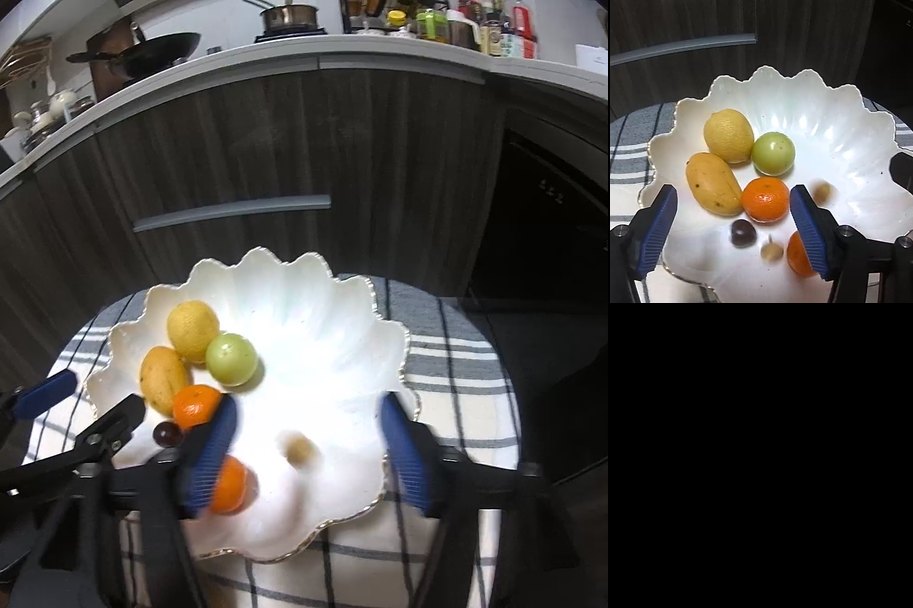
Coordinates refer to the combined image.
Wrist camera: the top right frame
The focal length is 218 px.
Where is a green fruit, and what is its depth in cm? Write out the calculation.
Position in the image: (773, 153)
Edge pixels: (752, 150), (795, 157)
Size in the image = sqrt((795 - 752)^2 + (157 - 150)^2) = 44 px
Real size ≈ 4.7 cm
Depth = focal length * real size / size in the image = 218 * 4.7 / 44 = 23.3 cm
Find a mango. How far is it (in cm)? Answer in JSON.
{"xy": [712, 188], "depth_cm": 20.4}
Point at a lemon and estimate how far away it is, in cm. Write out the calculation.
Position in the image: (729, 135)
Edge pixels: (722, 110), (735, 163)
Size in the image = sqrt((735 - 722)^2 + (163 - 110)^2) = 55 px
Real size ≈ 6.1 cm
Depth = focal length * real size / size in the image = 218 * 6.1 / 55 = 24.2 cm
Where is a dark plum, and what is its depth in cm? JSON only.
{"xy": [743, 232], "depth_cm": 18.5}
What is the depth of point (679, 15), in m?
0.57
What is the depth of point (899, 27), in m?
0.43
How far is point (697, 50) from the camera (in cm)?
66.0
